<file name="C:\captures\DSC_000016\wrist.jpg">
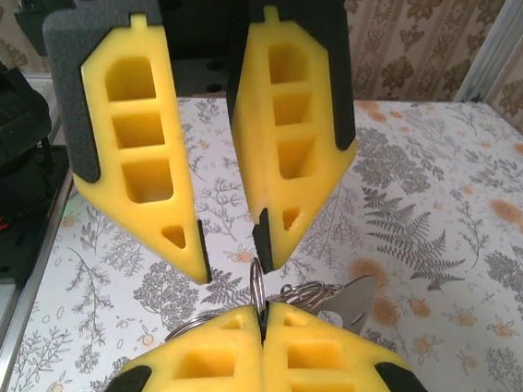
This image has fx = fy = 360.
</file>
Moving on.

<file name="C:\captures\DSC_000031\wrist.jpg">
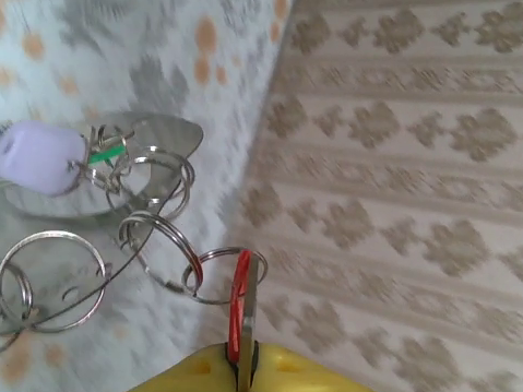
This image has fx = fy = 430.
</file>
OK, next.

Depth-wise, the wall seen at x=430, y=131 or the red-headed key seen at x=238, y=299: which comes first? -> The red-headed key
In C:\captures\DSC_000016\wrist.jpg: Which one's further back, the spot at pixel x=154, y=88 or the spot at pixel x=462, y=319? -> The spot at pixel x=462, y=319
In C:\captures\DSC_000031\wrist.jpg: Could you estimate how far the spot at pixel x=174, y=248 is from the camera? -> 0.527 m
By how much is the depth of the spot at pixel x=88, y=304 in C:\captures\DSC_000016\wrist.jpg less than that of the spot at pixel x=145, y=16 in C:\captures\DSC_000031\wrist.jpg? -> 0.108 m
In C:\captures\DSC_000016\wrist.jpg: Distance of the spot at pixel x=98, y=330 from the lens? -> 0.307 m
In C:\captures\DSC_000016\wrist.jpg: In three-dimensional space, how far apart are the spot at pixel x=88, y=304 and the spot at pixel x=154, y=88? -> 0.293 m
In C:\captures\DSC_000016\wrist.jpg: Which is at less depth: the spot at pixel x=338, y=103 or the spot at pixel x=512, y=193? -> The spot at pixel x=338, y=103
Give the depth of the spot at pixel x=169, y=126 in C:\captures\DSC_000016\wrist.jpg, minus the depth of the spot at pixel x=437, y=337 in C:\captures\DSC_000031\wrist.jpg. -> -0.415 m
